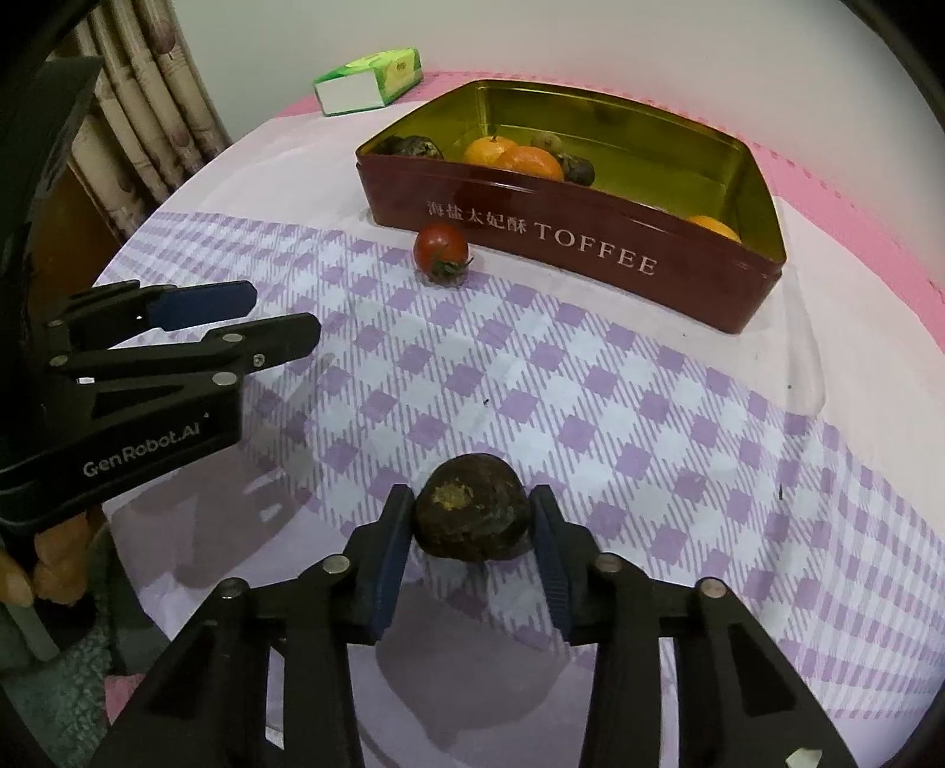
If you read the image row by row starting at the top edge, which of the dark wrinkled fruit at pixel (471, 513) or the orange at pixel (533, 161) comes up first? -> The orange
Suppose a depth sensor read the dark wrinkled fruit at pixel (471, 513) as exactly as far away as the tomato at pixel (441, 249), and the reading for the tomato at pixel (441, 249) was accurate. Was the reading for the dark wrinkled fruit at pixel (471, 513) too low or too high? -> Too high
